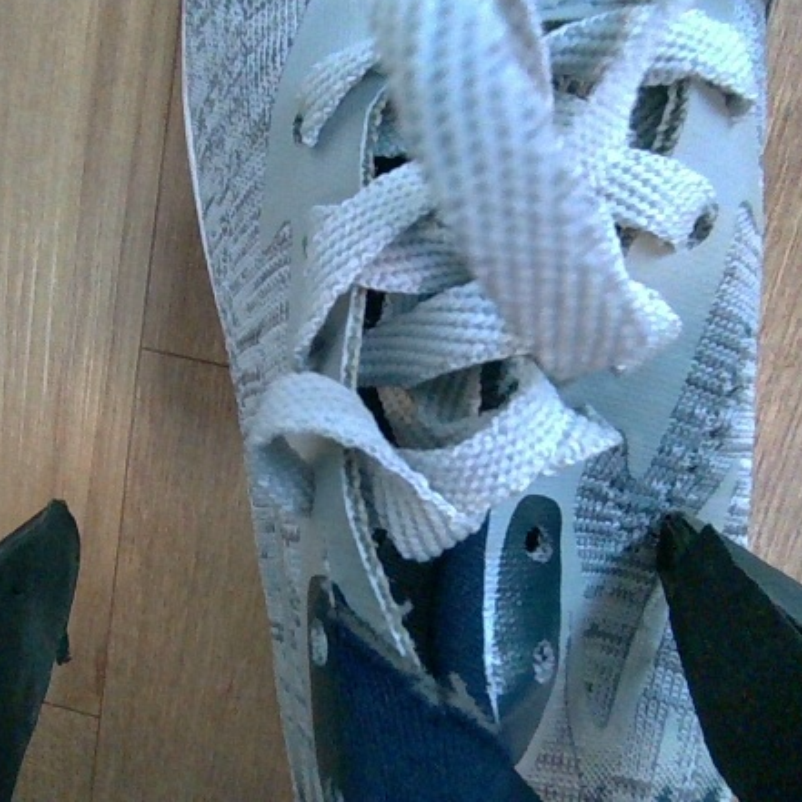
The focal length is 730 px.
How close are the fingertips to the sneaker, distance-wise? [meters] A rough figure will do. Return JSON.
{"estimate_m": 0.06}
